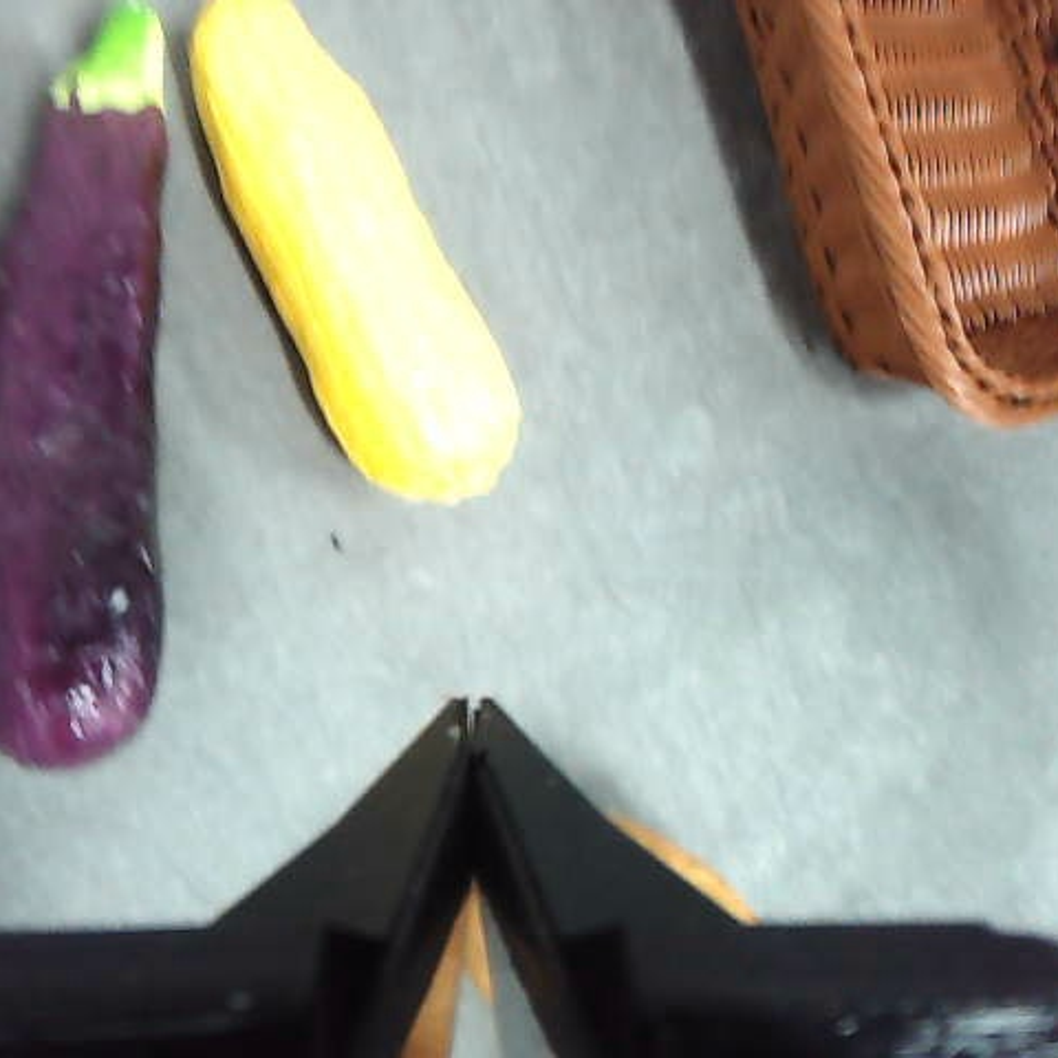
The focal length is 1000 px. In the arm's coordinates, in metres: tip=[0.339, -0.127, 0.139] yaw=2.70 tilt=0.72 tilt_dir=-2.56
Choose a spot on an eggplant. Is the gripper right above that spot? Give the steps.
Eggplant: pixel (62, 441)
Where the gripper would land: (256, 752)
Offset right in the picture ~ -0.051 m
Offset up in the picture ~ 0.060 m
Picture right, in the arm's axes = (cos(yaw), sin(yaw)) = (cos(2.70), sin(2.70)) = (-0.904, 0.427)
Picture up, in the arm's axes = (-sin(yaw), cos(yaw)) = (-0.427, -0.904)
Move = offset right * picture right + offset up * picture up = -0.051 * (-0.904, 0.427) + 0.060 * (-0.427, -0.904) = (0.020, -0.076) m
Target = tip + move = (0.339, -0.127) + (0.020, -0.076) = (0.359, -0.203) m
Distance to move = sqrt(0.020**2 + (-0.076)**2) = 0.079 m
Lined up (within 0.02 m)? 0.079 >= 0.02, so no
